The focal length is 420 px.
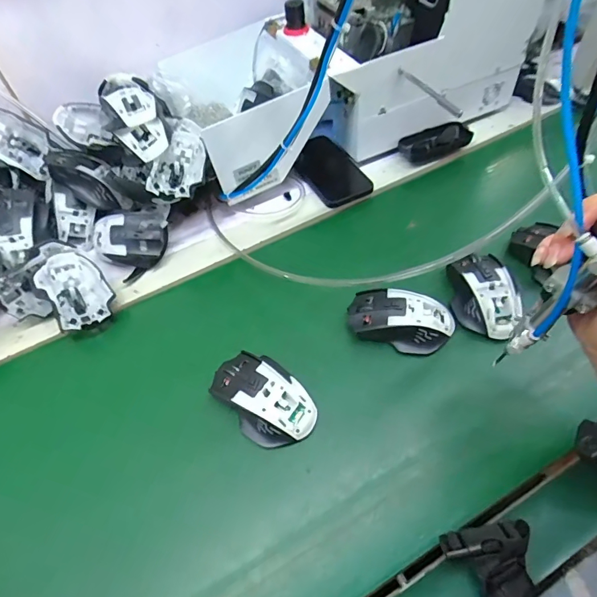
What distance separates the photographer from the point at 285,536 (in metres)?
0.375

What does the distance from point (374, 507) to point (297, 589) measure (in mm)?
95

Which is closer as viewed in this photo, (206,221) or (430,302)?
(430,302)

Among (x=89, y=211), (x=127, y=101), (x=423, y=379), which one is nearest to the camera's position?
(x=423, y=379)

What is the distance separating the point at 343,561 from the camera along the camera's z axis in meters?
0.363

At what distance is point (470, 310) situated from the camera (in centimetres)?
47.7

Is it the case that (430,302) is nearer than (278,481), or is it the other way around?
(278,481)

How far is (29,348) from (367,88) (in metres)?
0.544

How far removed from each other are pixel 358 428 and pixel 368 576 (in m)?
0.126

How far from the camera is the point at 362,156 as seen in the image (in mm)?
661

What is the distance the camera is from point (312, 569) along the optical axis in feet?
1.172

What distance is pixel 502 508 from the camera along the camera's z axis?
1.254 ft

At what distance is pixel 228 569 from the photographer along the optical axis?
0.370 m

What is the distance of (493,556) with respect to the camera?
324mm

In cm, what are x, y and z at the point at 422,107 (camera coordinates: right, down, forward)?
(18.7, -28.6, 62.8)

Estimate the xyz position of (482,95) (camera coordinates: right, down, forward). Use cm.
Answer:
(30.0, -33.0, 68.3)

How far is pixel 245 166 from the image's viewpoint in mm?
561

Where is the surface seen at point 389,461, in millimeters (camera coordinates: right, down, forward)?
(88, 159, 407)

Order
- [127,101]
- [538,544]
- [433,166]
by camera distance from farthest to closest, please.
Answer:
[433,166]
[127,101]
[538,544]

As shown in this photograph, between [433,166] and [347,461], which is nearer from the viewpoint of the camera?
[347,461]

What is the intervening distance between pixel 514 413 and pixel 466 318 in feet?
0.366

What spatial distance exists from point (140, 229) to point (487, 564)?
502mm

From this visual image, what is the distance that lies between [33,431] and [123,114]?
383mm
